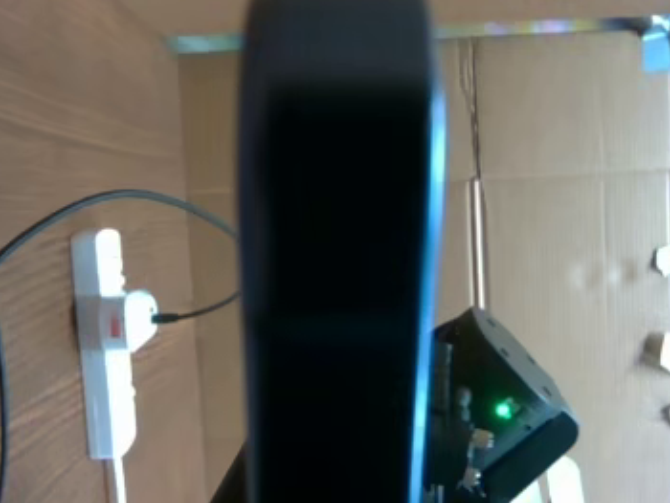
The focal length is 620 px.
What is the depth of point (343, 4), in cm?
5.0
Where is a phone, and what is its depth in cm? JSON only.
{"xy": [341, 259], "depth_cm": 5.0}
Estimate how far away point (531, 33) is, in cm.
92.7
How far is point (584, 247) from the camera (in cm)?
93.6
